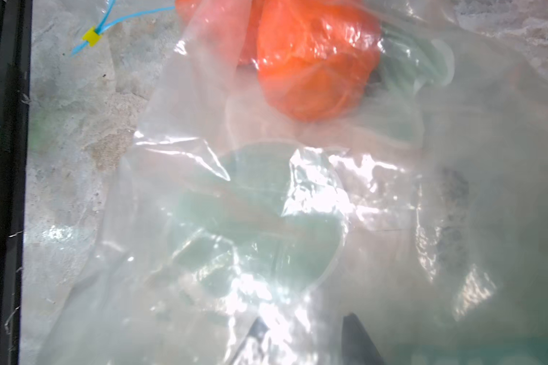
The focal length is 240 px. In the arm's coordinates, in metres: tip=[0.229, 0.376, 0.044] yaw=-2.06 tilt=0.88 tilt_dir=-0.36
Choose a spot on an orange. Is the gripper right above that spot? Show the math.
Orange: pixel (320, 34)
Going straight down, the gripper lands at: (314, 321)
Gap right in the image: about 0.011 m
Gap up in the image: about 0.125 m
Image right, in the arm's axes = (cos(yaw), sin(yaw)) = (cos(-2.06), sin(-2.06)) = (-0.470, -0.883)
Image up, in the arm's axes = (-sin(yaw), cos(yaw)) = (0.883, -0.470)
Move = gap right * image right + gap up * image up = 0.011 * (-0.470, -0.883) + 0.125 * (0.883, -0.470) = (0.105, -0.068) m
New position = tip + move = (0.229, 0.376) + (0.105, -0.068) = (0.334, 0.308) m
Distance to move = sqrt(0.105^2 + (-0.068)^2) = 0.125 m
Lined up (within 0.02 m)? 0.125 >= 0.02, so no
